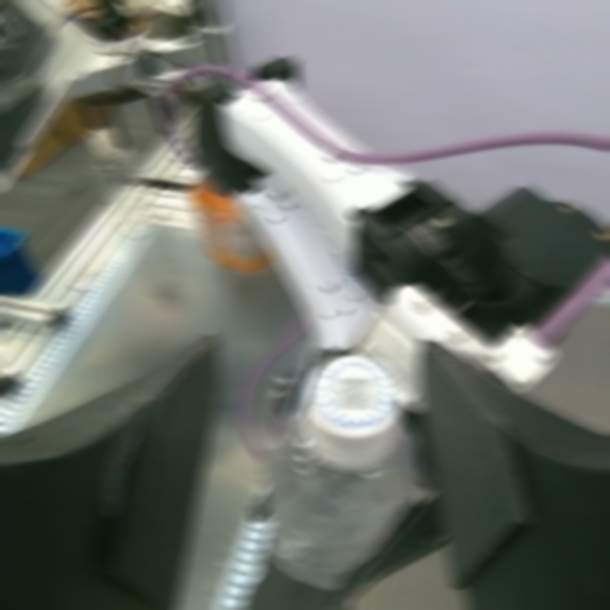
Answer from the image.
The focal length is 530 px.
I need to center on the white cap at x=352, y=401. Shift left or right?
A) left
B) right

B)

